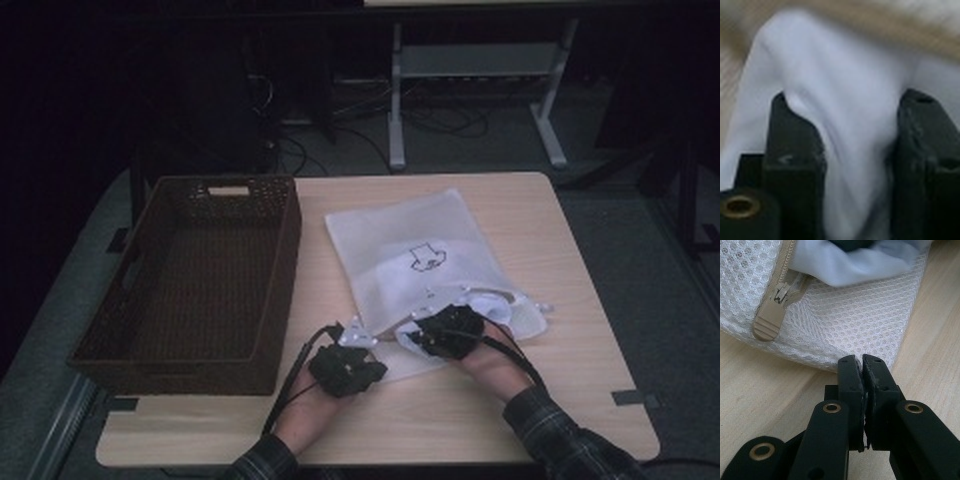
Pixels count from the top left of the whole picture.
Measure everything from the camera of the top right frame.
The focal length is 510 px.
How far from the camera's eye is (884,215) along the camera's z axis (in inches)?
3.46

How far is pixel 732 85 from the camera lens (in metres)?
0.140

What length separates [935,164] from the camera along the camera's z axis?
0.073m

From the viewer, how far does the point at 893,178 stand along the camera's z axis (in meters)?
0.087

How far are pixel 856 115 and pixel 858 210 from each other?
0.015 m

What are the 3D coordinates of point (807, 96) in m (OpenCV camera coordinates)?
(-0.006, -0.004, 0.084)

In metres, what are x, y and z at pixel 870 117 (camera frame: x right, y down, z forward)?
(0.005, 0.000, 0.084)

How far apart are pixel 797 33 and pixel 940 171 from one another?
32mm

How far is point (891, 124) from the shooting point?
0.086 m

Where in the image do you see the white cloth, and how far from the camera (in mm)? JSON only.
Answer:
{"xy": [856, 89], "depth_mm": 85}

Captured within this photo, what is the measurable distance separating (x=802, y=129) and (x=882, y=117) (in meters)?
0.014

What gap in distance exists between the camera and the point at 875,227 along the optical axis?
0.088 m

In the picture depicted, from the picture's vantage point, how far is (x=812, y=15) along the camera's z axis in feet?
0.275

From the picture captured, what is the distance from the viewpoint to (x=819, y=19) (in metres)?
0.084
